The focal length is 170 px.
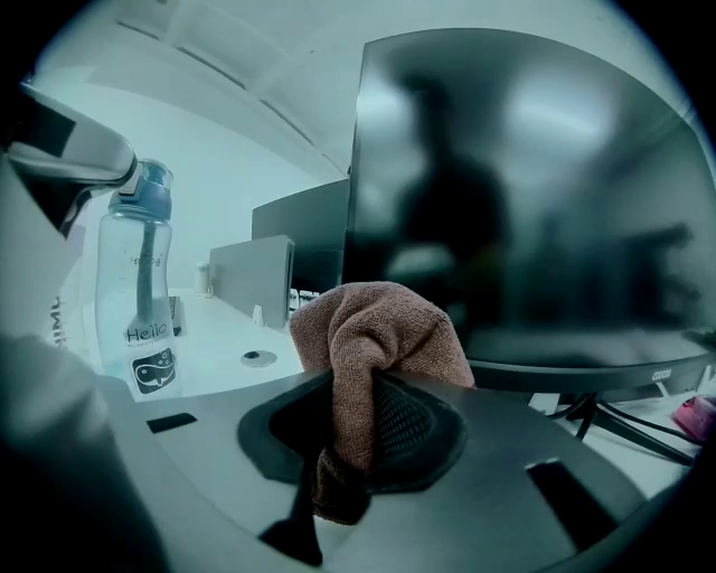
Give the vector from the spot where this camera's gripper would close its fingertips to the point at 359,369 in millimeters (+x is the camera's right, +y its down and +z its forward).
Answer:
(8, -7, -23)

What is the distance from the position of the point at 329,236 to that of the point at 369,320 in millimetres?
473

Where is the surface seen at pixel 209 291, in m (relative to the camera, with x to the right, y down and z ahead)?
(-0.765, 0.040, 0.712)

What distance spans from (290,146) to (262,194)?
3.929 ft

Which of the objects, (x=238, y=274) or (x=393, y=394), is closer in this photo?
(x=393, y=394)

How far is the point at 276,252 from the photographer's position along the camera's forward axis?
398mm

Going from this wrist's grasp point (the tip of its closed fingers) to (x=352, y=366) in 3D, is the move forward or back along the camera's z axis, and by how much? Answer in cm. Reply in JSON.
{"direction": "back", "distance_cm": 2.2}

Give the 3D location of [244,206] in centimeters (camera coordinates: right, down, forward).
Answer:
(-127.2, -87.4, 160.2)

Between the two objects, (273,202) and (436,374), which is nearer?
(436,374)

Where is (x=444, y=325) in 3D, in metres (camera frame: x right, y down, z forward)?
(0.051, 0.024, 0.090)

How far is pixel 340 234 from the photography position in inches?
19.74

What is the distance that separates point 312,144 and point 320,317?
3564 millimetres

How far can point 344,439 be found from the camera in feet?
0.264

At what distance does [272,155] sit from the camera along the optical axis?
5.822 feet

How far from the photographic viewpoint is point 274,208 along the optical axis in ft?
2.114

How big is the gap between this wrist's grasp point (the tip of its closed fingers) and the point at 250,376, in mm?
221

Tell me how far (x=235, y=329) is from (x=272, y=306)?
123 mm

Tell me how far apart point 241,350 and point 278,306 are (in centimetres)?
14.1

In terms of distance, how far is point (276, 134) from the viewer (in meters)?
1.927

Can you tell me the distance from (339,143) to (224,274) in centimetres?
292.9

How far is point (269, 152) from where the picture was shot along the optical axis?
172.6cm

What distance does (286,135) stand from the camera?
2.071 m

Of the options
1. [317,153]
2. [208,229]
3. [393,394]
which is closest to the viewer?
[393,394]

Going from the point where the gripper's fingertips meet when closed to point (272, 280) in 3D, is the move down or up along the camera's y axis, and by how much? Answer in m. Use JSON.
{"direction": "up", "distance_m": 0.062}

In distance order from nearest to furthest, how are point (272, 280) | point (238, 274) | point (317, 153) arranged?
1. point (272, 280)
2. point (238, 274)
3. point (317, 153)

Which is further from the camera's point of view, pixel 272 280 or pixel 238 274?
pixel 238 274

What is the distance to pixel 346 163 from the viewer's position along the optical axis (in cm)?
314.9
